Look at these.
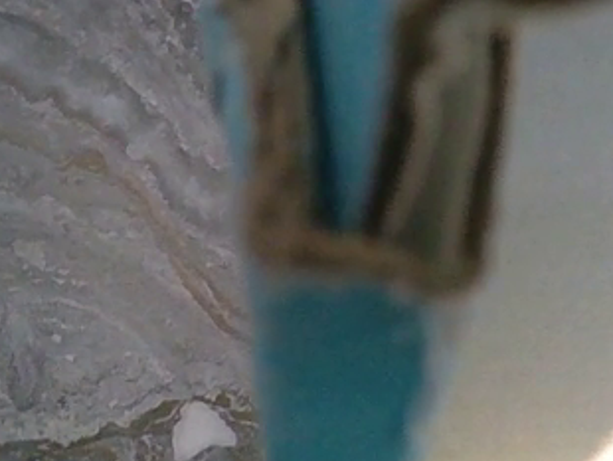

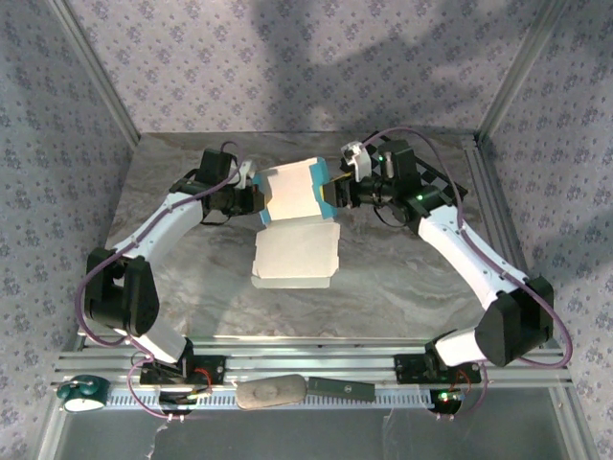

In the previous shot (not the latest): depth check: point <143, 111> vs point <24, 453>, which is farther point <143, 111>
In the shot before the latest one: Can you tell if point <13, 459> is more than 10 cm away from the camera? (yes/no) Yes
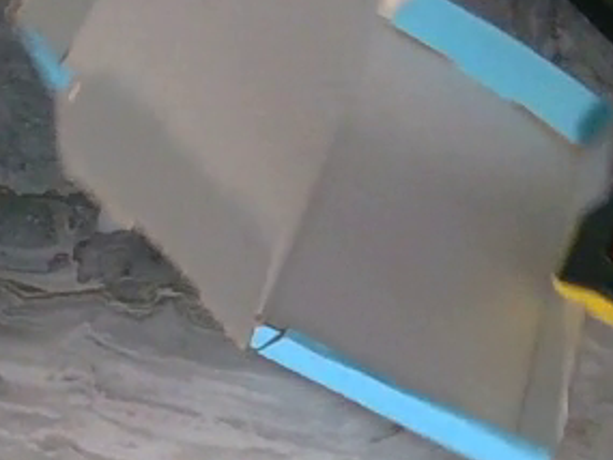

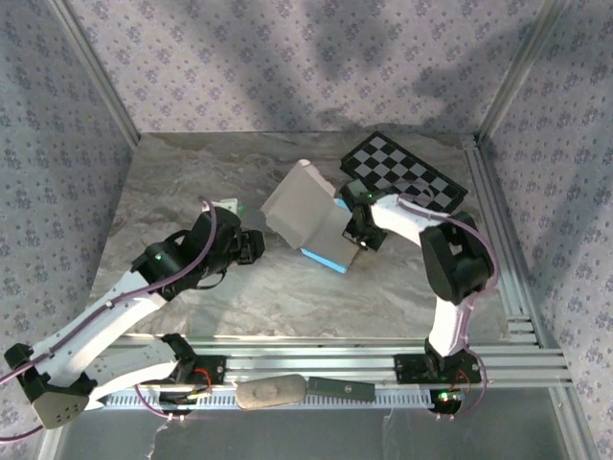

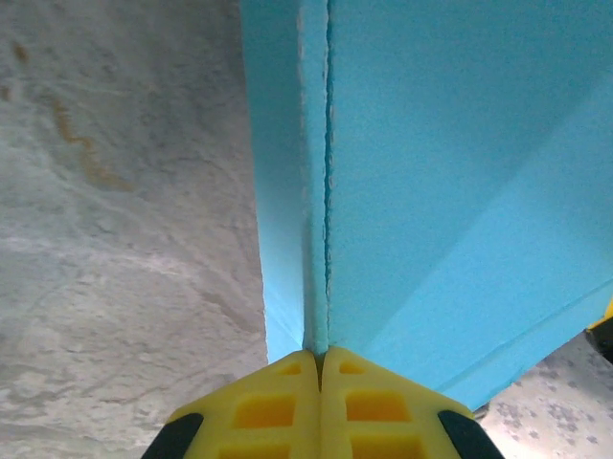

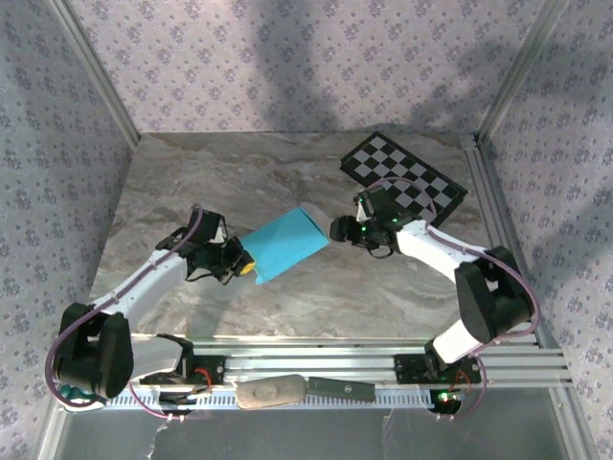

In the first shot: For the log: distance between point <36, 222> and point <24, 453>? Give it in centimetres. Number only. 6.7
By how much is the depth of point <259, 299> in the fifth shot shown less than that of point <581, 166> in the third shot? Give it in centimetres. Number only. 27.4
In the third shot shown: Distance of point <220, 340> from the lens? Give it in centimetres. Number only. 34.8
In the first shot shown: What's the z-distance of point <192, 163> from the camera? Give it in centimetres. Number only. 25.7
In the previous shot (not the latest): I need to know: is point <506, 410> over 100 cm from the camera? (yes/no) No
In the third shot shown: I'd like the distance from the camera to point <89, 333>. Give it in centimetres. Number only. 32.4
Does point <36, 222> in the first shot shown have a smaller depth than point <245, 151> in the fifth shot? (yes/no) No
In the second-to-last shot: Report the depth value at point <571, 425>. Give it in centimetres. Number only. 64.1
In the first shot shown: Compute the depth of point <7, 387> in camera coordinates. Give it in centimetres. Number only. 21.7
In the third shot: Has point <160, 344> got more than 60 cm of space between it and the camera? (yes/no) No
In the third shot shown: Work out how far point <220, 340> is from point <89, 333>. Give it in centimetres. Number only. 5.5
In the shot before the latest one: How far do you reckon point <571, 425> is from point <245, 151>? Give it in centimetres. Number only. 77.9
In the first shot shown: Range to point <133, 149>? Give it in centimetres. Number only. 24.8
